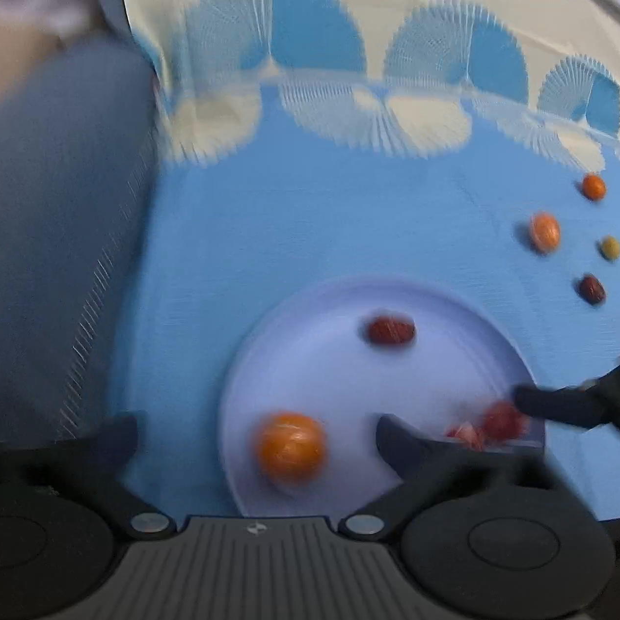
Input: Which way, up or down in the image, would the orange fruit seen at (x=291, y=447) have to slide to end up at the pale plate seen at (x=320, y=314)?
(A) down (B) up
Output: (B)
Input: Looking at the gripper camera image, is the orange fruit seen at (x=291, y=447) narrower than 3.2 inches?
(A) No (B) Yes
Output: (B)
